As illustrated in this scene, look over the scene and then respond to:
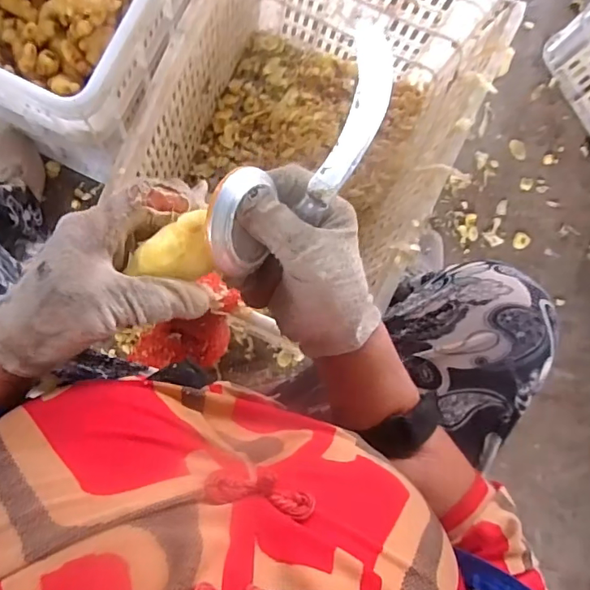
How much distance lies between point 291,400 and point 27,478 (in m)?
0.270

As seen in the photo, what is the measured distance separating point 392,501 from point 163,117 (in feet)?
1.837

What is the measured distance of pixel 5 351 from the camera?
24.2cm

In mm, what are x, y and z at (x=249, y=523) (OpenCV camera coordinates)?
(-21, 103, 217)

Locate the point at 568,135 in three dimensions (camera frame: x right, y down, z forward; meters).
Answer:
(0.472, -0.279, 0.976)

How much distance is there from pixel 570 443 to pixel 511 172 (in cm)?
48.0

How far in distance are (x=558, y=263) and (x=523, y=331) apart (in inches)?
24.18

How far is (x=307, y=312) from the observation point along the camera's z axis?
12.70 inches

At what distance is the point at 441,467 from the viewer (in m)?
0.347

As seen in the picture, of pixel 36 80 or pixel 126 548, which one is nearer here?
pixel 126 548

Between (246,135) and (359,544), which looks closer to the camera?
(359,544)

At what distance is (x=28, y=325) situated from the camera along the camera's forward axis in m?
0.238

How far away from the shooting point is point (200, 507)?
0.701 ft

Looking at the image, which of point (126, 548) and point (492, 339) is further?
point (492, 339)

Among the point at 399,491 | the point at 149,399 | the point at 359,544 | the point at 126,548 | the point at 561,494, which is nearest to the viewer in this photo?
the point at 126,548

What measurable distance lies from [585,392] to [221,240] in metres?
0.860

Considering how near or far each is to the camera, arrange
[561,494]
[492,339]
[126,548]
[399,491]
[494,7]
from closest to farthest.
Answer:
[126,548] < [399,491] < [492,339] < [494,7] < [561,494]

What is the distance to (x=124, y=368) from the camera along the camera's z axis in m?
0.416

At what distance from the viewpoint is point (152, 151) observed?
2.176 ft

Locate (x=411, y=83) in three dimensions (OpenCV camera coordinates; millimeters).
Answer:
(185, -350, 883)

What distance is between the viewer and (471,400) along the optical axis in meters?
0.417

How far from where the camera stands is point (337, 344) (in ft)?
1.069

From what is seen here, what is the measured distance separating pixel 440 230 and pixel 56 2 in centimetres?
72.7
